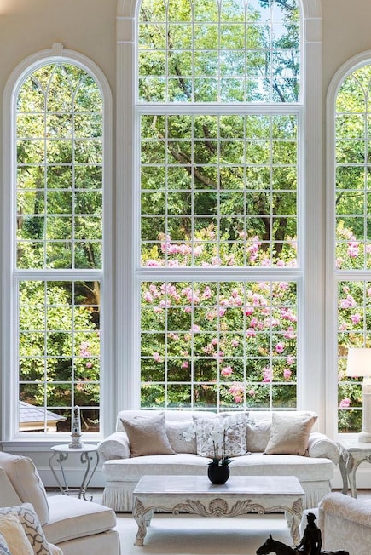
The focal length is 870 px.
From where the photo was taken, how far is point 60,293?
7.96 metres

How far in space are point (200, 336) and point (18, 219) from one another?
1.98 m

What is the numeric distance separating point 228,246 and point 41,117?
2.09m

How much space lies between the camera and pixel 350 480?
6.88 meters

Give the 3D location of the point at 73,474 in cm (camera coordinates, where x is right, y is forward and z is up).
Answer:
(-99, 777, -174)

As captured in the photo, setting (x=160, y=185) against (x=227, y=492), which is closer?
(x=227, y=492)

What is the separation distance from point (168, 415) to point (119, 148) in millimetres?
2421

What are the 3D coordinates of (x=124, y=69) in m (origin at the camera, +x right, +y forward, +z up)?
(-0.55, 7.81, 1.89)

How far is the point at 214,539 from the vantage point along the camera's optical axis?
6.29 m

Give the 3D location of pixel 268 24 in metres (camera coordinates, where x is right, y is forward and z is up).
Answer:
(0.76, 7.91, 2.34)

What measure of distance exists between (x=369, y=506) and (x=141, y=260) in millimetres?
3615

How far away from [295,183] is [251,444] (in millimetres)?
2380

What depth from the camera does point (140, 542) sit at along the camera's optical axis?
6114 millimetres

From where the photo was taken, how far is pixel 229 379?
7.86 metres

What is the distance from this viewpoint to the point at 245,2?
792cm

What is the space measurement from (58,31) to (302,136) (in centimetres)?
241

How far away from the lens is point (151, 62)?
26.1 feet

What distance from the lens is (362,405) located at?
7.42 meters

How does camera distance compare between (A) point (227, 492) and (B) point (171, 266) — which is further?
(B) point (171, 266)

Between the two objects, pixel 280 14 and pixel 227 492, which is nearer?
pixel 227 492

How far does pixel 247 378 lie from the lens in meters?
7.85
